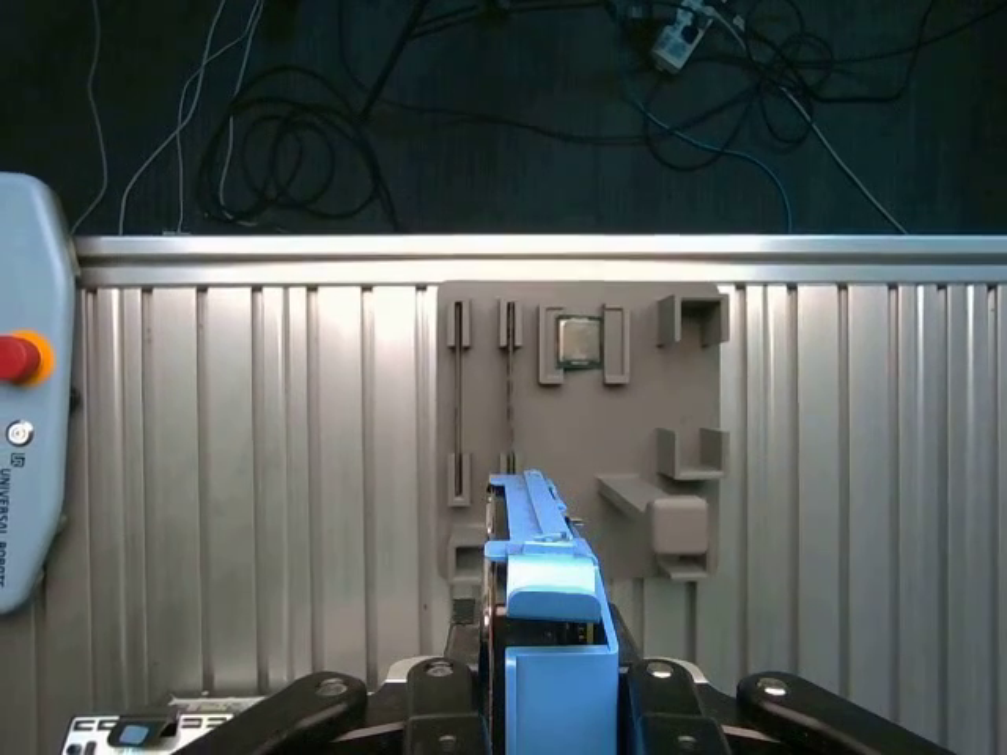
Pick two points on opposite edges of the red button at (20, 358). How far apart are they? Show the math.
True size ≈ 2.9 cm
Edges: (20, 338), (20, 383)
Size in pixels = 383 - 338 = 45 px
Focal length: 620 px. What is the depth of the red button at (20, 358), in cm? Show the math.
Depth = focal length * true size / size in pixels = 620 * 2.9 / 45 = 40.0 cm
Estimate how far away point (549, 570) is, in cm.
11.4
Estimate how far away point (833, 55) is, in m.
1.318
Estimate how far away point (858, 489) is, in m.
0.473
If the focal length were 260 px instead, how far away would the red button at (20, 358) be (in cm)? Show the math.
Depth = focal length * true size / size in pixels = 260 * 2.9 / 45 = 16.8 cm
